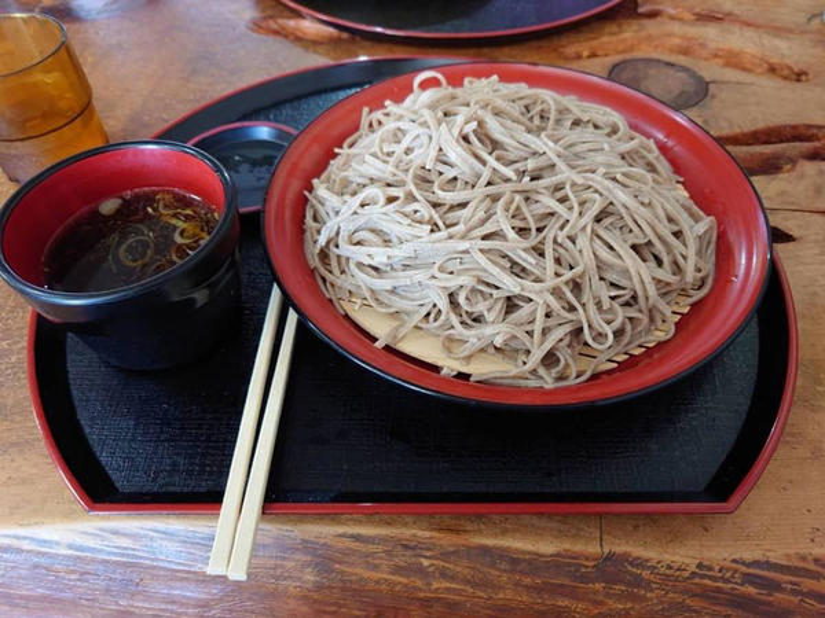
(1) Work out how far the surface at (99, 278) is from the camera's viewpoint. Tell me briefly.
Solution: Its depth is about 0.378 m.
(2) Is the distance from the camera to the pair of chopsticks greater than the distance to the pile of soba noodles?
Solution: No
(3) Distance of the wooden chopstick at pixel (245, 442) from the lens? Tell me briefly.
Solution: 0.356 m from the camera.
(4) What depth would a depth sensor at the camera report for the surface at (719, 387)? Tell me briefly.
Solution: 0.396 m or so.
